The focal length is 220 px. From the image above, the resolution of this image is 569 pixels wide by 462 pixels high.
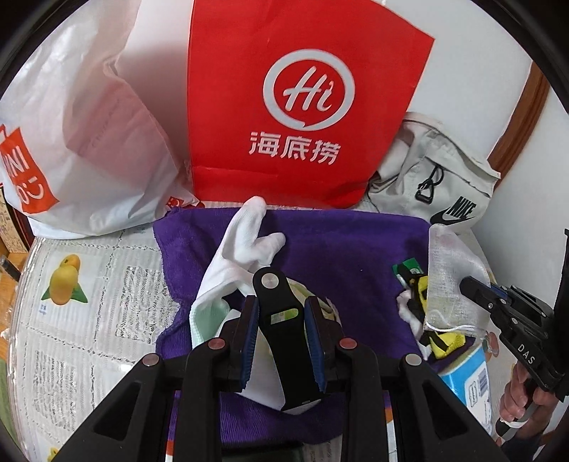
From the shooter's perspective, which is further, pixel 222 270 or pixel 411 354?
pixel 222 270

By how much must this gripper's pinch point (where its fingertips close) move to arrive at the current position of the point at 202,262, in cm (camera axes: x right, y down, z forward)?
(-6.7, -2.1, 4.9)

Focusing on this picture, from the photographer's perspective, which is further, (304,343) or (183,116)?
(183,116)

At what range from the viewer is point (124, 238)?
0.680 ft

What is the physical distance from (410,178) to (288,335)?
0.287 meters

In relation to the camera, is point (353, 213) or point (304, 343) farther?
point (353, 213)

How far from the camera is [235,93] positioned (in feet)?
0.521

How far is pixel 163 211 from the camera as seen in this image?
226mm

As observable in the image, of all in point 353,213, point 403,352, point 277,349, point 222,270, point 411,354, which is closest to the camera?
point 411,354

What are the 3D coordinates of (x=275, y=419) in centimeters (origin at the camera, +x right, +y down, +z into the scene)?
(-0.4, 11.9, 11.6)

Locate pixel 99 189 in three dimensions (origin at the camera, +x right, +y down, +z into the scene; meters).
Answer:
(-0.162, -0.051, 0.139)

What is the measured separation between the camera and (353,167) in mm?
238

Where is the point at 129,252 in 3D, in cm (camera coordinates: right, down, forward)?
(-16.7, 0.6, 20.1)

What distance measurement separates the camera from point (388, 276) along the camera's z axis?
0.248 m

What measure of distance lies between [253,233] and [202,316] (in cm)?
7.7

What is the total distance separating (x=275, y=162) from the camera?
22.7cm

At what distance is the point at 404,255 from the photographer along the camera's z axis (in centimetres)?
27.4

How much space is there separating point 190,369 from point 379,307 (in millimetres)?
214

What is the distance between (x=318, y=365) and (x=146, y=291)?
0.602 ft

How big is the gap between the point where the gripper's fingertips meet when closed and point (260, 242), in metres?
0.072

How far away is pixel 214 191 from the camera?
0.255 metres

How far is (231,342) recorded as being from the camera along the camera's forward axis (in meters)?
0.082

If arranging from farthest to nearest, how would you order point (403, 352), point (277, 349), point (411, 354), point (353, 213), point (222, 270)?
1. point (353, 213)
2. point (403, 352)
3. point (222, 270)
4. point (277, 349)
5. point (411, 354)

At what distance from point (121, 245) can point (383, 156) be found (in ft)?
1.073

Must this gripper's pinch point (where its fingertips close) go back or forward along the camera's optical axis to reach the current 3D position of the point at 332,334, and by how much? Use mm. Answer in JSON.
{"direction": "back", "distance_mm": 44}

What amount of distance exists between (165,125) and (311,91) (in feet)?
0.573

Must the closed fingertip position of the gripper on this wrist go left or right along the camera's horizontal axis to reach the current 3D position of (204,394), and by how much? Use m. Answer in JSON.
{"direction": "left", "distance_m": 0.023}
